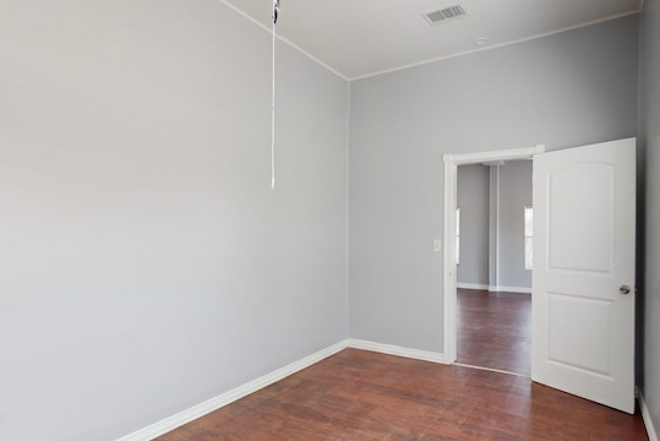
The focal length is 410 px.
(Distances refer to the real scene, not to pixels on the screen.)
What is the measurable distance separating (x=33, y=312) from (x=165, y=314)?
0.78 metres

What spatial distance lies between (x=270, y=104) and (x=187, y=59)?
0.84 metres

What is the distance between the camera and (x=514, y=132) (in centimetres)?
384

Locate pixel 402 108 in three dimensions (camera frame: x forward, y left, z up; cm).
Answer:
(450, -79, 121)

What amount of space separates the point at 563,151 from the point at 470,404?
2.22 metres

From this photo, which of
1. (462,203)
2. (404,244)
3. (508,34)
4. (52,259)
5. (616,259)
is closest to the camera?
(52,259)

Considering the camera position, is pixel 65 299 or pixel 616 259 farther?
pixel 616 259

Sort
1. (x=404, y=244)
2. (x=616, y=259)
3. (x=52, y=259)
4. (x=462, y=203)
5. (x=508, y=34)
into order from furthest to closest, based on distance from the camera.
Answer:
(x=462, y=203) > (x=404, y=244) > (x=508, y=34) > (x=616, y=259) > (x=52, y=259)

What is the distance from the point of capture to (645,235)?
2941 millimetres

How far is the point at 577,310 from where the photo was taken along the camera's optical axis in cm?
328

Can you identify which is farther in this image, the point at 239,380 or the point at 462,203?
the point at 462,203

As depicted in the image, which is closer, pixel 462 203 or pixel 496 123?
pixel 496 123

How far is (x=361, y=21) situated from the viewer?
3560 millimetres

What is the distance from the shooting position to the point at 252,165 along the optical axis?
356cm

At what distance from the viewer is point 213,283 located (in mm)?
3205

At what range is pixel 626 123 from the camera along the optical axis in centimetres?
329

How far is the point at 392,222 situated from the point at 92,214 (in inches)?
114

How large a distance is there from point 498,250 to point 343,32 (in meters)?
6.93

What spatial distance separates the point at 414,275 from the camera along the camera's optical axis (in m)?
4.39

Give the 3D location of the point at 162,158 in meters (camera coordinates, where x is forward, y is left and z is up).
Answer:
(2.88, 1.12, 0.41)

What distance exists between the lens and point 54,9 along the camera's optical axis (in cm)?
236

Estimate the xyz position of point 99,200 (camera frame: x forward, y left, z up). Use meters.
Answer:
(2.54, 1.35, 0.12)

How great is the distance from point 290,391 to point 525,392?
1987mm
